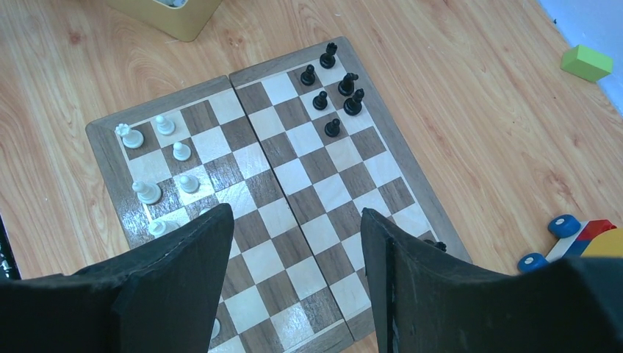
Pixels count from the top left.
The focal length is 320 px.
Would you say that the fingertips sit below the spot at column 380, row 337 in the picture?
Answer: no
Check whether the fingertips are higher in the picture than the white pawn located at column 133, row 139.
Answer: no
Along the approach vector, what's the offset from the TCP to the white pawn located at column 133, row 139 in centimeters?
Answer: about 12.9 centimetres
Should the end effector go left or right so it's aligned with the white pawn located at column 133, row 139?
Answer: left
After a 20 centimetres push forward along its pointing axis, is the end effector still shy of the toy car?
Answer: no
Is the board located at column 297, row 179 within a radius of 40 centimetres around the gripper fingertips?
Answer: yes
